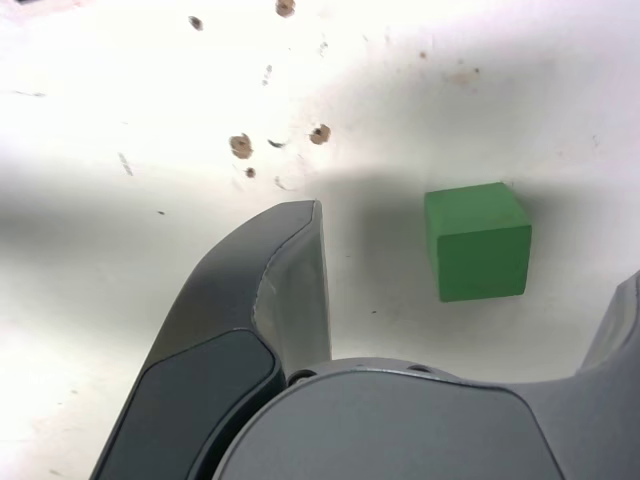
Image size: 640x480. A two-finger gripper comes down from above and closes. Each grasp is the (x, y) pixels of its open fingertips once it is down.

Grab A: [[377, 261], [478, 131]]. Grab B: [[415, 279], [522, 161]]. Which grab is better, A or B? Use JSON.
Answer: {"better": "B", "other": "slips"}

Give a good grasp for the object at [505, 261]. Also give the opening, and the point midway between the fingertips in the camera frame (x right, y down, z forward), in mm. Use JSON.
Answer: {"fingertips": [[388, 231], [547, 230]], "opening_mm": 80, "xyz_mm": [77, -5, 200]}

